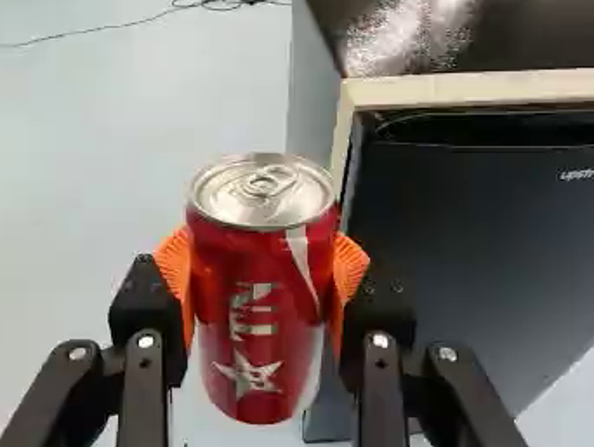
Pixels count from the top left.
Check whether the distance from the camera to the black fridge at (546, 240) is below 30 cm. no
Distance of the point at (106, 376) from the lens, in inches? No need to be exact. 5
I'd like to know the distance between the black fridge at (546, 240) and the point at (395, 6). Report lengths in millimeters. 355
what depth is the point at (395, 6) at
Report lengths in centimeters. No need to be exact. 56
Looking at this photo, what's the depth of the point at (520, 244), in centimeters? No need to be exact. 49
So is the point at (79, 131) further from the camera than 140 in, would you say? no
